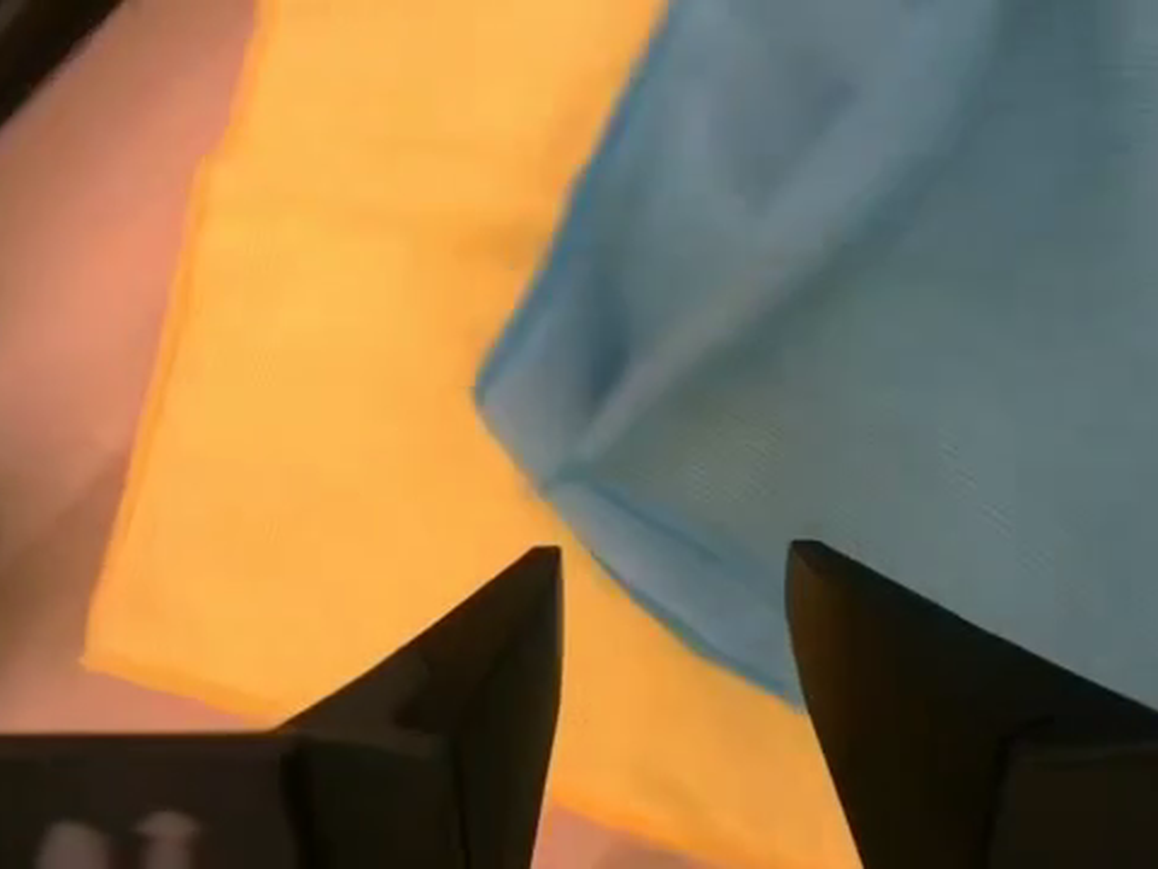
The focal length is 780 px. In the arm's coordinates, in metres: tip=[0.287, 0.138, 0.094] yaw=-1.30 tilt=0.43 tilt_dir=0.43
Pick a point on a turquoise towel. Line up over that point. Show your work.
Turquoise towel: pixel (937, 324)
Going straight down, the gripper lands at: (665, 543)
Offset right in the picture ≈ 0.071 m
Offset up in the picture ≈ 0.057 m
Picture right, in the arm's axes = (cos(yaw), sin(yaw)) = (cos(-1.30), sin(-1.30)) = (0.267, -0.964)
Picture up, in the arm's axes = (-sin(yaw), cos(yaw)) = (0.964, 0.267)
Move = offset right * picture right + offset up * picture up = 0.071 * (0.267, -0.964) + 0.057 * (0.964, 0.267) = (0.074, -0.053) m
New position = tip + move = (0.287, 0.138) + (0.074, -0.053) = (0.361, 0.085) m
Distance to move = sqrt(0.074^2 + (-0.053)^2) = 0.091 m
Lined up to begin with (within 0.02 m)? 0.091 >= 0.02, so no
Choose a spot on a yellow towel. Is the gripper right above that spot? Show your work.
Yellow towel: pixel (331, 505)
Going straight down, the gripper lands at: (665, 543)
Offset right in the picture ≈ -0.093 m
Offset up in the picture ≈ 0.010 m
Picture right, in the arm's axes = (cos(yaw), sin(yaw)) = (cos(-1.30), sin(-1.30)) = (0.267, -0.964)
Picture up, in the arm's axes = (-sin(yaw), cos(yaw)) = (0.964, 0.267)
Move = offset right * picture right + offset up * picture up = -0.093 * (0.267, -0.964) + 0.010 * (0.964, 0.267) = (-0.015, 0.092) m
New position = tip + move = (0.287, 0.138) + (-0.015, 0.092) = (0.272, 0.230) m
Distance to move = sqrt((-0.015)^2 + 0.092^2) = 0.093 m
Lined up (within 0.02 m)? 0.093 >= 0.02, so no
